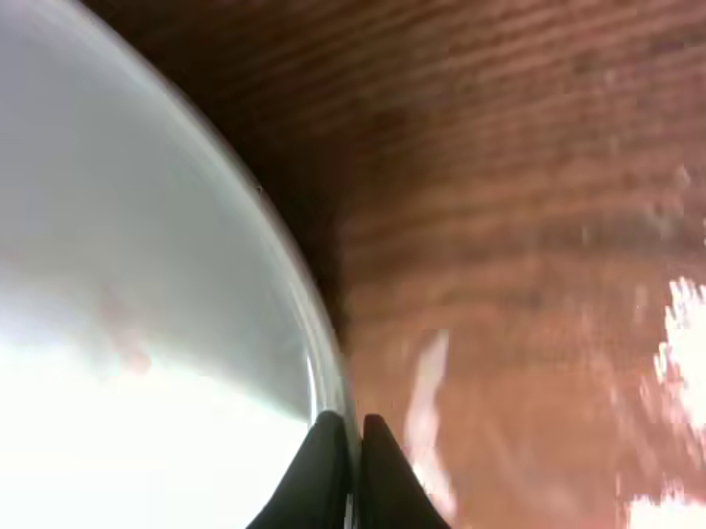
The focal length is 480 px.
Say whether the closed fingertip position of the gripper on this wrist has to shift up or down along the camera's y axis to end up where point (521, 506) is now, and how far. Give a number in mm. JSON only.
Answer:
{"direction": "down", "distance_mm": 26}

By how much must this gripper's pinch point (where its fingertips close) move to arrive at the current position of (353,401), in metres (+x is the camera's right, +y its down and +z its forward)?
(0.001, -0.001, 0.023)

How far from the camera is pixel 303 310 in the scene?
0.103m

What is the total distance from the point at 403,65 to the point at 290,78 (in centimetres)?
2.1

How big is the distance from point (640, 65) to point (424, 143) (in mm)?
35

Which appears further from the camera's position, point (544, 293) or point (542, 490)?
point (542, 490)

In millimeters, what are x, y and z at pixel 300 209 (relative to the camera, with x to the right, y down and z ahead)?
(-11, -11, 98)

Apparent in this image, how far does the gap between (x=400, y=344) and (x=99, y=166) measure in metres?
0.074

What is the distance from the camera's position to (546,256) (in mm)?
89

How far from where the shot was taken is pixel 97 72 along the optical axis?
9.0 cm

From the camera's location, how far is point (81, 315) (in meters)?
0.113

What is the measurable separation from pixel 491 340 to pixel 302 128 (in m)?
0.058

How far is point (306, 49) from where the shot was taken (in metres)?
0.084

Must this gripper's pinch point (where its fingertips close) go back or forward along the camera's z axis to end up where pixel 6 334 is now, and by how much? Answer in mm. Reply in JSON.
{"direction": "forward", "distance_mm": 24}

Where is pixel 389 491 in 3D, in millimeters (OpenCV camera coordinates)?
(5, 30, 63)

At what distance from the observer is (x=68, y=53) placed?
90 millimetres

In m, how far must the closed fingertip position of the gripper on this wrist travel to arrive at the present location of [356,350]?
0.021

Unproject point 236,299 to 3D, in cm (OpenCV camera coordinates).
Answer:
(-2.5, 0.8, 10.4)

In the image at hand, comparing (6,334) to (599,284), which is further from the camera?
(6,334)

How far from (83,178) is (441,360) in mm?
86

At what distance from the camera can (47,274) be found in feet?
0.359

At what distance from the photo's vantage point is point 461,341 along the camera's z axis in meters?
0.102

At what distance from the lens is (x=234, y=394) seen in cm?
11.4

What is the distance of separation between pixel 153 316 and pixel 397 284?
57 mm

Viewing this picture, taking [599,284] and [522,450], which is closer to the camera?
[599,284]
